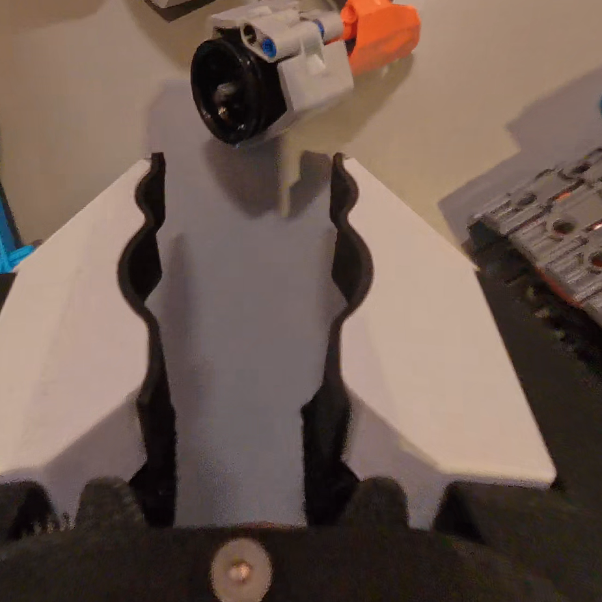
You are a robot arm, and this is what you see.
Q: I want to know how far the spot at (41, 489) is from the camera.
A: The distance from the camera to the spot at (41, 489) is 64mm.
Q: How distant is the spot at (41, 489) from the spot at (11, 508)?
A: The distance separating the spot at (11, 508) and the spot at (41, 489) is roughly 4mm.
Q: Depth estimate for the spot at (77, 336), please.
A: The camera is separated from the spot at (77, 336) by 78mm.
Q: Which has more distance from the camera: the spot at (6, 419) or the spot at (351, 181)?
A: In terms of distance to the camera, between the spot at (351, 181) and the spot at (6, 419) the larger belongs to the spot at (351, 181).
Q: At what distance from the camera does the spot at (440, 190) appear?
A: The range from the camera to the spot at (440, 190) is 180mm.
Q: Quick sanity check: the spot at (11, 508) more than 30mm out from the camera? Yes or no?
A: yes
